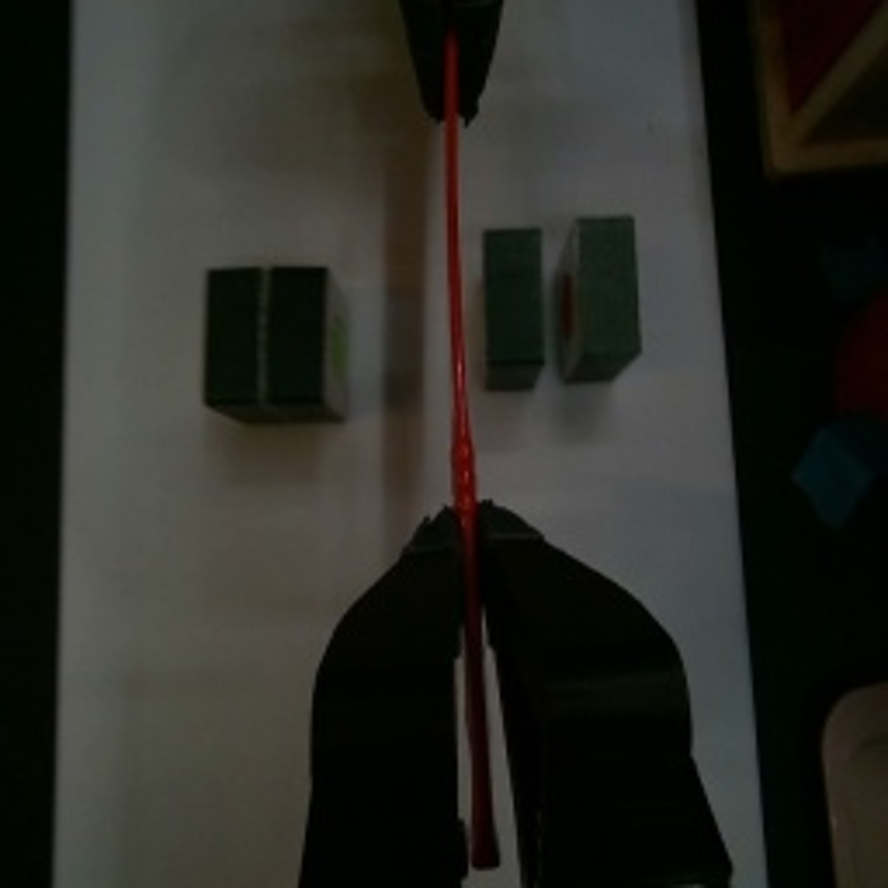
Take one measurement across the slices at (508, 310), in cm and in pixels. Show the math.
Real span ≈ 1.8 cm
Edge pixels: (487, 310), (542, 310)
Span in the image = 542 − 487 = 55 px
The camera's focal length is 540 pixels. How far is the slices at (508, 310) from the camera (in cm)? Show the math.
Depth = focal length × real span / span in the image = 540 × 1.8 / 55 = 17.7 cm
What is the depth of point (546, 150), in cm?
22.0
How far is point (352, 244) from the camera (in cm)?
21.9
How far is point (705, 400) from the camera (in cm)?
20.7
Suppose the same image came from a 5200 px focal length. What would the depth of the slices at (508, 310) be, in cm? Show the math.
Depth = focal length × real span / span in the image = 5200 × 1.8 / 55 = 170.2 cm
